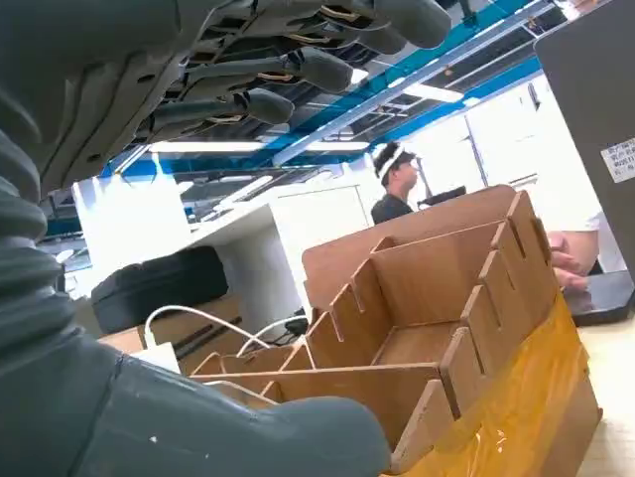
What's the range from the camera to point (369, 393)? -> 16.5 centimetres
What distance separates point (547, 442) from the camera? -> 17.0 centimetres
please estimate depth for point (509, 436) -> 15.3 centimetres
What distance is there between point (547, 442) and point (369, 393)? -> 8.1 centimetres
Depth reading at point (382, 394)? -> 16.0 centimetres
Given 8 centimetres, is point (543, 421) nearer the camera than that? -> No
